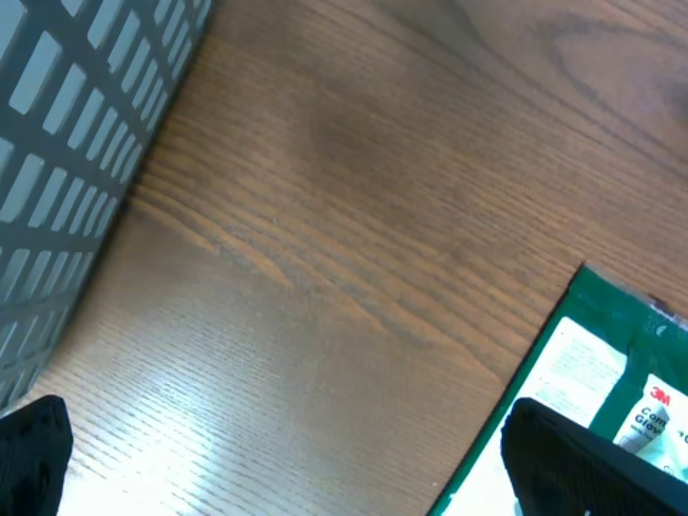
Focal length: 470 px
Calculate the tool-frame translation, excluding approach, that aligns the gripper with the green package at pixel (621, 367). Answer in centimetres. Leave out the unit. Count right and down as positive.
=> (+23.7, +13.8)
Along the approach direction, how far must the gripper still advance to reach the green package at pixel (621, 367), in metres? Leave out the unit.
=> 0.186
